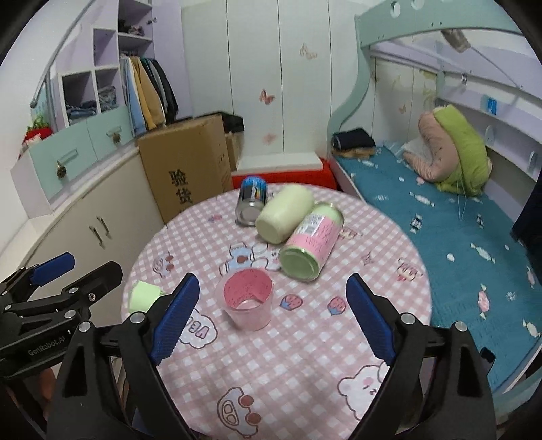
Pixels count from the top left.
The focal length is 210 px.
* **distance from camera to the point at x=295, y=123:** 158 cm.
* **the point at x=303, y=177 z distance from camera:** 146 cm.
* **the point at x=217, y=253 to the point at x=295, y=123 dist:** 150 cm.
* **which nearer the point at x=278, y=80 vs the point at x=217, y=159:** The point at x=217, y=159.
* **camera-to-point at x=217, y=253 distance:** 38 cm.
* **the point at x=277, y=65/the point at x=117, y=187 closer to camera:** The point at x=117, y=187.
